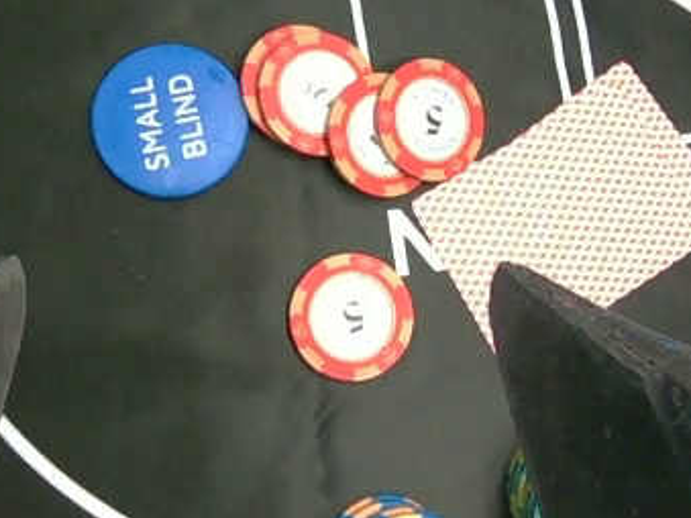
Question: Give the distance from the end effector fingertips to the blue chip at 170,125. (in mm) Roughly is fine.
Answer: 111mm

